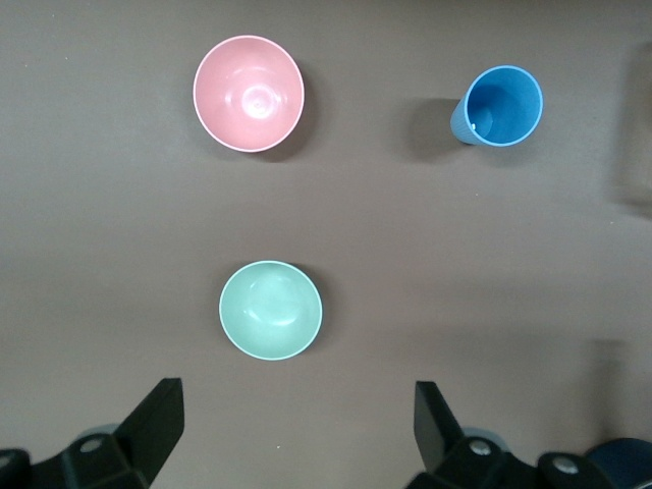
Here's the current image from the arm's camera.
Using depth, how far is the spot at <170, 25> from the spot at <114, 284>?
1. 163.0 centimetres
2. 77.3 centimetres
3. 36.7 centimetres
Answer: 3
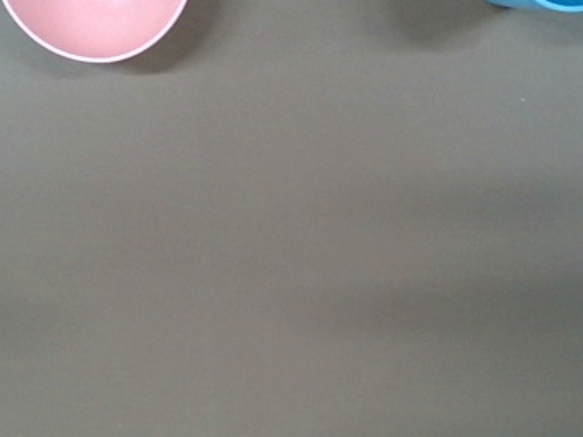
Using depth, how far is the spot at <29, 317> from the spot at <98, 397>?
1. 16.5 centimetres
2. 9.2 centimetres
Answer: 2
